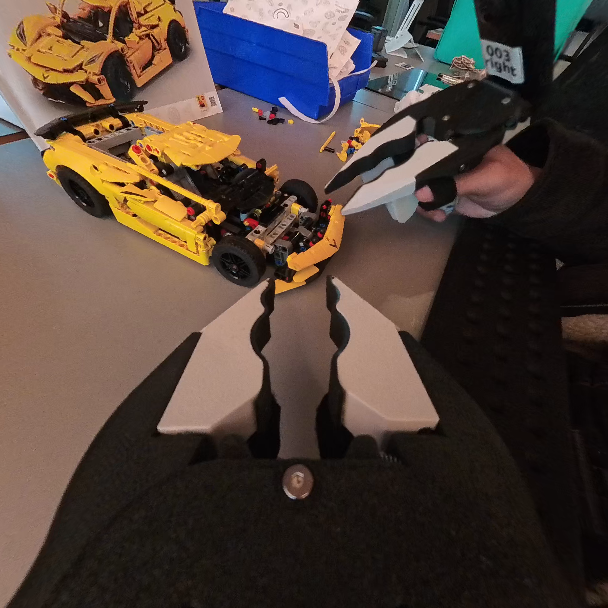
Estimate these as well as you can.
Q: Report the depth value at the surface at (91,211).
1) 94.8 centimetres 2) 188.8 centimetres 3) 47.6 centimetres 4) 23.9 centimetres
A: 4
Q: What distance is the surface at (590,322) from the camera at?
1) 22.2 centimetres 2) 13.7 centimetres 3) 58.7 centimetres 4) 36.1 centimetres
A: 1
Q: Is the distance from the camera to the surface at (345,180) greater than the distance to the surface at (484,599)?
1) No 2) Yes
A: 2
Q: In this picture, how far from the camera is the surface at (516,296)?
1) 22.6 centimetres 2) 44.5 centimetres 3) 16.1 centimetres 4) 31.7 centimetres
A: 1
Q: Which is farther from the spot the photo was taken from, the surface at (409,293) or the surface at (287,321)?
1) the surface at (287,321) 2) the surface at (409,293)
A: 2
